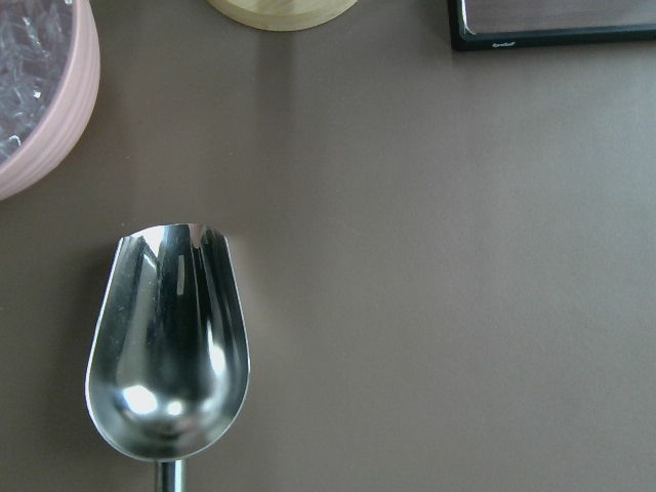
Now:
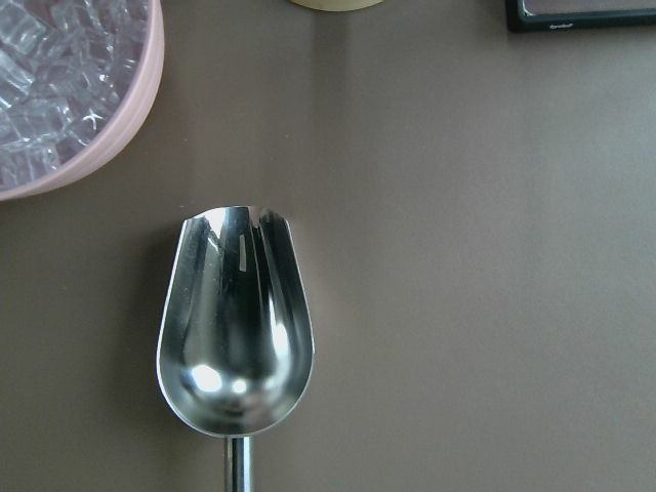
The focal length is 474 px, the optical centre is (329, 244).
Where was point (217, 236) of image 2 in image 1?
[155, 254]
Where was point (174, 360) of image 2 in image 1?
[107, 381]
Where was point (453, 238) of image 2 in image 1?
[399, 255]
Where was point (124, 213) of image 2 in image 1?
[64, 231]
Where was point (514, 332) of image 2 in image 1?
[462, 351]
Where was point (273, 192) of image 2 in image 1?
[216, 209]
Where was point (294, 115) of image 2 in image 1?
[239, 132]
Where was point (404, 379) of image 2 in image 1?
[350, 401]
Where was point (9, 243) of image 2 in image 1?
out of view
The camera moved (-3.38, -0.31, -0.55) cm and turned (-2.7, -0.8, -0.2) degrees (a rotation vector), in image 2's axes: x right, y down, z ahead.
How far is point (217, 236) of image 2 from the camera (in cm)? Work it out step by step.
Match in image 1: (155, 254)
Lens distortion: small
With the camera's turn undone = (155, 254) rotated by (2.7, 0.8, 0.2) degrees = (162, 231)
Disparity in x = 162 - 217 = -55 px
Pixels from centre = 162 - 329 = -167 px
Depth = (focal length * move right - pixels from centre * move ahead) / disparity = (474 * (-3.38) - (-167) * (-0.55)) / (-55) = (-1602.12 - 91.85) / (-55) = -1693.97 / (-55) = 30.8 cm
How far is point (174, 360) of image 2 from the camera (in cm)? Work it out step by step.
Match in image 1: (107, 381)
Lens distortion: small
With the camera's turn undone = (107, 381) rotated by (2.7, 0.8, 0.2) degrees = (117, 356)
Disparity in x = 117 - 174 = -57 px
Pixels from centre = 117 - 329 = -212 px
Depth = (focal length * move right - pixels from centre * move ahead) / disparity = (474 * (-3.38) - (-212) * (-0.55)) / (-57) = (-1602.12 - 116.6) / (-57) = -1718.72 / (-57) = 30.2 cm
